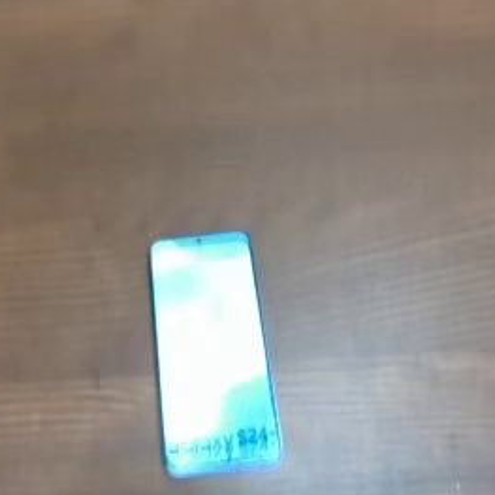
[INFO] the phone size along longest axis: 0.161m
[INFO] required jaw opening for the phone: 0.074m
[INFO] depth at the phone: 0.392m
